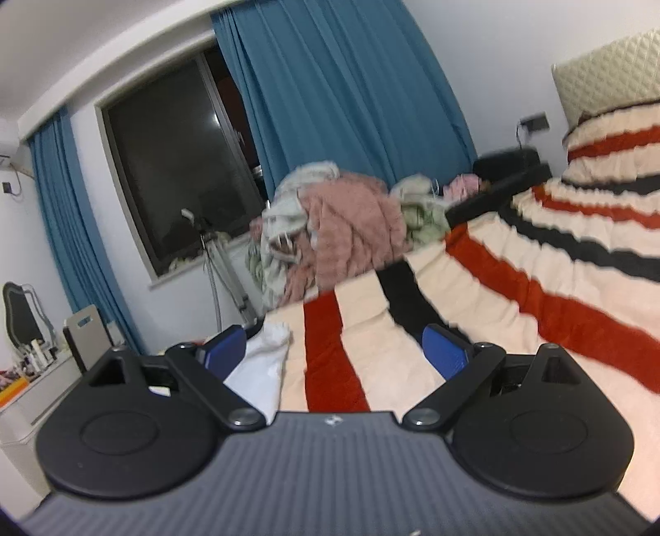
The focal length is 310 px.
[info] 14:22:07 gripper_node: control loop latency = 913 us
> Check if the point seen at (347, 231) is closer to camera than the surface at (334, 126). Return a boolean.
true
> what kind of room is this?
a bedroom
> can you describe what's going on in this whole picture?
it's a tilted view of a bedroom, with a big bed under a striped cover and a heap of soft fabric piled near the window. blue curtains hang by the dark window, and a small dresser with a mirror stands off to the left. the black gripper fills the bottom of the view.
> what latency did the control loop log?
913 us
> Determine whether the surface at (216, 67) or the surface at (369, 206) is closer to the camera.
the surface at (369, 206)
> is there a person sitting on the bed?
no, there's nobody on the bed.
